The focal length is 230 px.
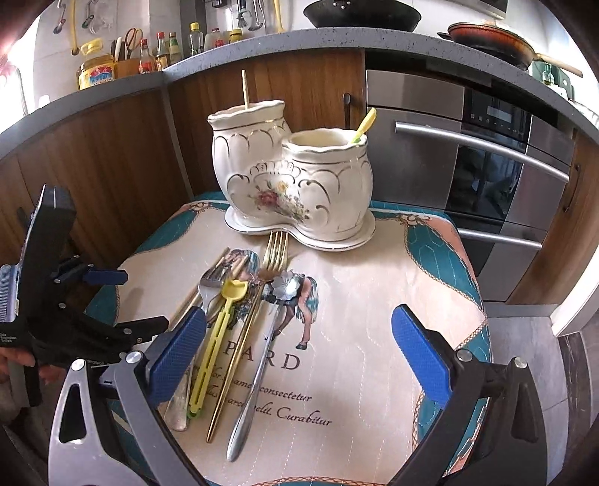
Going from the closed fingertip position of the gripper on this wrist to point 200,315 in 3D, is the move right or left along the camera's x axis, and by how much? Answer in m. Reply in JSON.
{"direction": "left", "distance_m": 0.048}

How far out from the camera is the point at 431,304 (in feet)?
0.586

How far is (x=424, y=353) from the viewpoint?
72 millimetres

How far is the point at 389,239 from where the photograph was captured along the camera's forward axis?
0.253 metres

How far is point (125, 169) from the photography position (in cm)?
37.8

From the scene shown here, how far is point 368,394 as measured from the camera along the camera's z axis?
0.128m

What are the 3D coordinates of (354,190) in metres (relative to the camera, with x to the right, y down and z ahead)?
(0.050, -0.048, 0.193)

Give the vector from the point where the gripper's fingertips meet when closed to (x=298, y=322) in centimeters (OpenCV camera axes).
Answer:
(0.1, 2.8, 5.6)

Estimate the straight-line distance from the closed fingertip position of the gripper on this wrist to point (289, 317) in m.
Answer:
0.066

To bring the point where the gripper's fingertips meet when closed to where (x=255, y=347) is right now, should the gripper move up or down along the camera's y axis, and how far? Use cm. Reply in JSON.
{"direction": "down", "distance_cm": 4.5}

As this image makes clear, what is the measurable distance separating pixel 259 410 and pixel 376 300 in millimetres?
134

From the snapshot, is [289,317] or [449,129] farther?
[449,129]

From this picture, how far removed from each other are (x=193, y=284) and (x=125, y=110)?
0.437 m

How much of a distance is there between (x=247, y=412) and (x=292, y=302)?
4.11 inches

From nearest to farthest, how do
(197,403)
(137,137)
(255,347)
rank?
(197,403) → (255,347) → (137,137)

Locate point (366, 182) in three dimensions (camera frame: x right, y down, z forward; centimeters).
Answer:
(6.4, -5.7, 19.8)

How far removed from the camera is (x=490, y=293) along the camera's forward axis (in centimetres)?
54.1

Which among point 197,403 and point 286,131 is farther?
point 286,131

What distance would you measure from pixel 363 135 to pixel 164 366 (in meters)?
0.220

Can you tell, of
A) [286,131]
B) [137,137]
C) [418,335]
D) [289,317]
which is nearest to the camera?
[418,335]

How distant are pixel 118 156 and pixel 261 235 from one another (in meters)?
0.383

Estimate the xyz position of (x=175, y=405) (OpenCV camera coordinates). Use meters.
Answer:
(-0.092, 0.123, 0.125)

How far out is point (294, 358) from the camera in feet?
0.522

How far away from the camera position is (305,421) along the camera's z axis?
119 millimetres

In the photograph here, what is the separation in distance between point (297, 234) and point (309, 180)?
0.071 meters

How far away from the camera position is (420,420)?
0.338 ft

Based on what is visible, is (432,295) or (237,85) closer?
(432,295)
